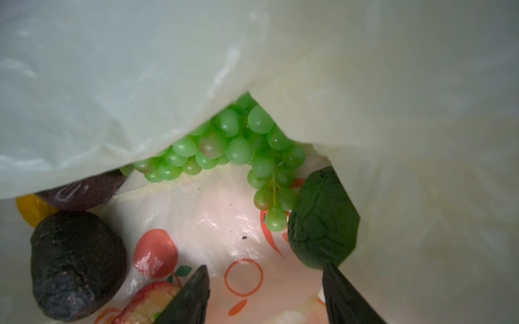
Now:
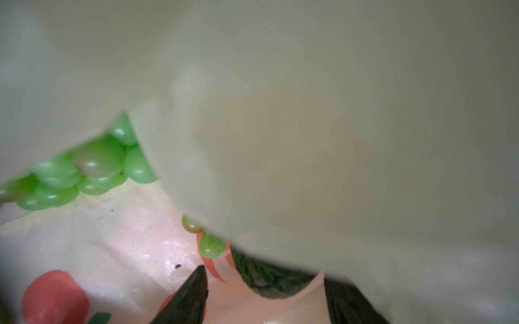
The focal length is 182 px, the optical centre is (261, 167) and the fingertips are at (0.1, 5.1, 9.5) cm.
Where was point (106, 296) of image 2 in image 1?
[190, 253]
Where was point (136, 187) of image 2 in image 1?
[217, 172]
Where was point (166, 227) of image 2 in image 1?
[238, 204]
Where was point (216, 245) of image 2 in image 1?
[281, 220]
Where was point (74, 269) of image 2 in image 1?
[170, 230]
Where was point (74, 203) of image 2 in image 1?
[176, 180]
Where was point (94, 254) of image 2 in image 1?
[183, 220]
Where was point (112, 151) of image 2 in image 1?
[220, 140]
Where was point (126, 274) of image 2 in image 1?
[204, 239]
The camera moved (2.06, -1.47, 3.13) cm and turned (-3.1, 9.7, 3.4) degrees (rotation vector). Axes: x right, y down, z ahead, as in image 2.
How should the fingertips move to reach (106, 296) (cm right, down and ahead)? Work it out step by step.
Same point in image 1: (190, 253)
Lens distortion: small
With the camera's turn undone = (190, 253) rotated by (3.1, -9.7, -3.4) degrees = (160, 253)
Disparity in x = 160 − 106 = 54 px
Pixels from centre = 160 − 261 = -101 px
Depth = (focal length × move right − pixels from centre × move ahead) ÷ disparity = (182 × 2.06 − (-101) × 3.13) ÷ 54 = (374.92 − (-316.13)) ÷ 54 = 691.05 ÷ 54 = 12.8 cm
Right of the camera ≈ -11.0 cm
Down from the camera ≈ 8.5 cm
From the fingertips = (right, down, depth) − fingertips = (-11.0, 8.5, 12.8) − (0.1, 5.1, 9.5) = (-11.1, 3.4, 3.3) cm
Between the fingers? no
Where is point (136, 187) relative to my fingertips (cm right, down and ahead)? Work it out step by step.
Same point in image 1: (217, 172)
Lens distortion: small
With the camera's turn undone = (217, 172) rotated by (3.1, -9.7, -3.4) degrees = (183, 166)
Disparity in x = 183 − 136 = 47 px
Pixels from centre = 183 − 261 = -78 px
Depth = (focal length × move right − pixels from centre × move ahead) ÷ disparity = (182 × 2.06 − (-78) × 3.13) ÷ 47 = (374.92 − (-244.14)) ÷ 47 = 619.06 ÷ 47 = 13.2 cm
Right of the camera = (x − centre x) × depth ÷ focal length = (136 − 261) × 13.2 ÷ 182 = -9.1 cm
Down from the camera = (y − centre y) × depth ÷ focal length = (187 − 167) × 13.2 ÷ 182 = 1.5 cm
From the fingertips = (right, down, depth) − fingertips = (-9.1, 1.5, 13.2) − (0.1, 5.1, 9.5) = (-9.2, -3.6, 3.7) cm
Between the fingers? no
